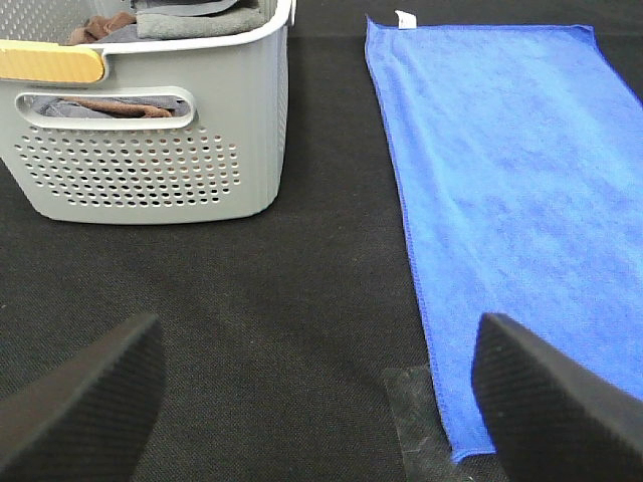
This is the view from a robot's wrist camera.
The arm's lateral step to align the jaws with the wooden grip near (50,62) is 16.4 centimetres left.
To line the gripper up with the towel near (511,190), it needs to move 20.3 centimetres right.
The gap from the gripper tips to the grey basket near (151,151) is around 31.3 centimetres.
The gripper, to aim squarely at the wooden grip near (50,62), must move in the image up.
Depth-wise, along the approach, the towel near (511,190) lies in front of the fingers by 38.3 centimetres.
